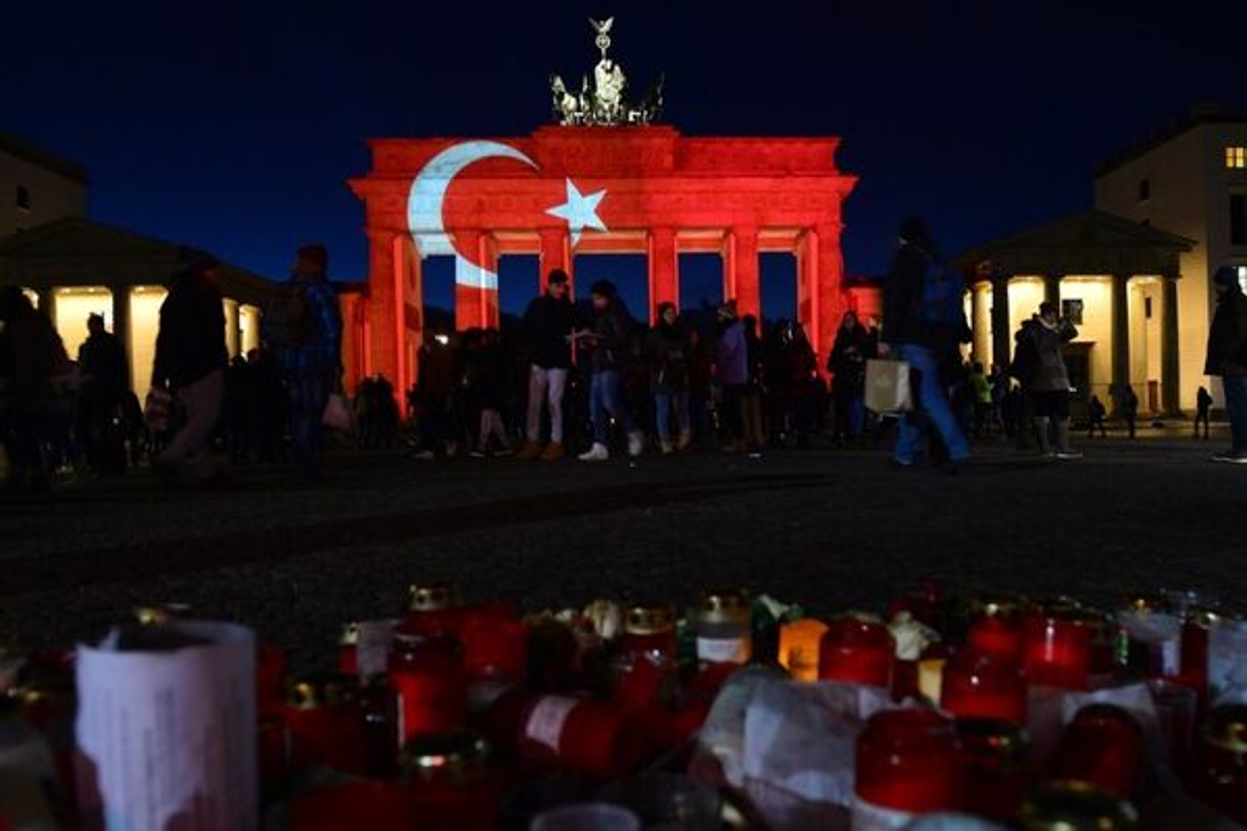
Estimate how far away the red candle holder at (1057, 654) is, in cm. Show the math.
Edges: (1062, 612), (1062, 688)
True size ≈ 10.1 cm
Apparent size = 688 - 612 = 76 px
Focal length ≈ 1090 px
Depth = focal length × true size / apparent size = 1090 × 10.1 / 76 = 144.9 cm
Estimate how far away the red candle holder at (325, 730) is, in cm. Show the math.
Edges: (333, 675), (333, 769)
True size ≈ 10.9 cm
Apparent size = 769 - 675 = 94 px
Depth = focal length × true size / apparent size = 1090 × 10.9 / 94 = 126.4 cm
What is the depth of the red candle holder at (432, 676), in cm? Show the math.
Edges: (406, 624), (426, 735)
True size ≈ 13.6 cm
Apparent size = √((426 - 406)² + (735 - 624)²) = 113 px
Depth = focal length × true size / apparent size = 1090 × 13.6 / 113 = 131.2 cm
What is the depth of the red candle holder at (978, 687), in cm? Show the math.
Edges: (941, 688), (1027, 688)
True size ≈ 9.6 cm
Apparent size = 1027 - 941 = 86 px
Depth = focal length × true size / apparent size = 1090 × 9.6 / 86 = 121.7 cm
